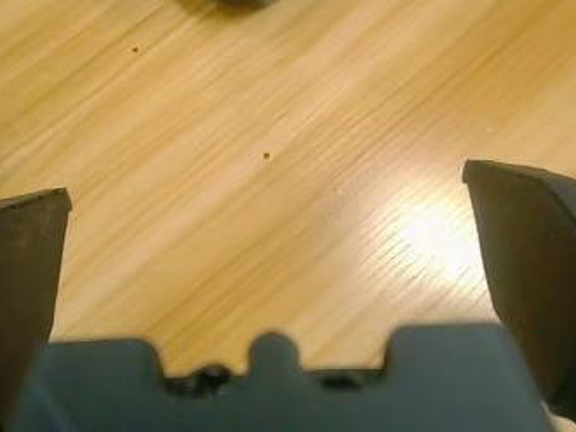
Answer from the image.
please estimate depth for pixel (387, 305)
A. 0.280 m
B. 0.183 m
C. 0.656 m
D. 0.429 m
A. 0.280 m
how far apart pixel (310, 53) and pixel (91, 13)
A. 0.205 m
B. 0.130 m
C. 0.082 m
B. 0.130 m
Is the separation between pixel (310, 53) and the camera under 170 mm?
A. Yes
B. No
B. No
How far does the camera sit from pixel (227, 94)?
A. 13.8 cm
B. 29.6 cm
B. 29.6 cm
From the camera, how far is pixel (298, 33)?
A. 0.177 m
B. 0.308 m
B. 0.308 m
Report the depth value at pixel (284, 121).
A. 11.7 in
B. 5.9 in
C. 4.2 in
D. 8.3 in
A. 11.7 in
